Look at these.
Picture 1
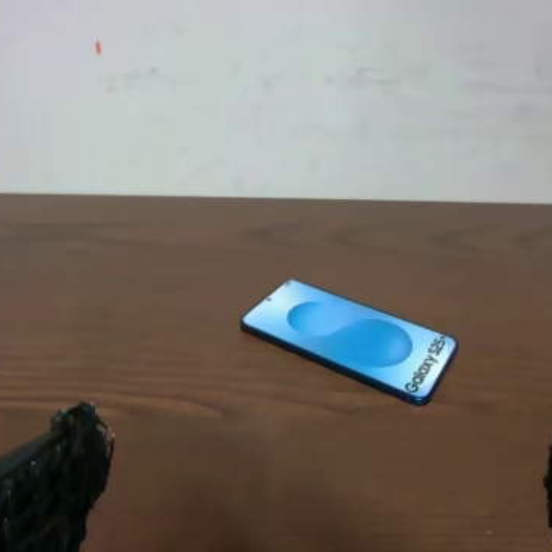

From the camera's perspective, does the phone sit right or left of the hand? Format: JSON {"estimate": "right"}
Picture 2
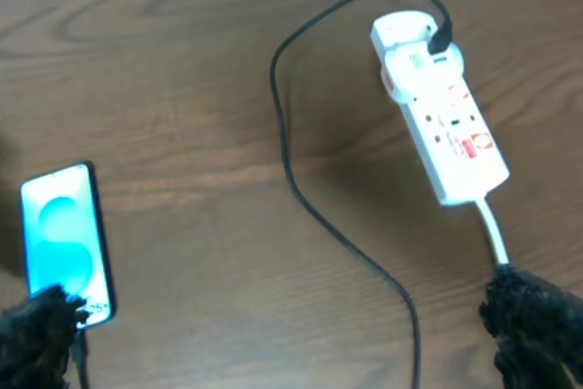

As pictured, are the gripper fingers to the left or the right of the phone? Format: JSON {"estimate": "right"}
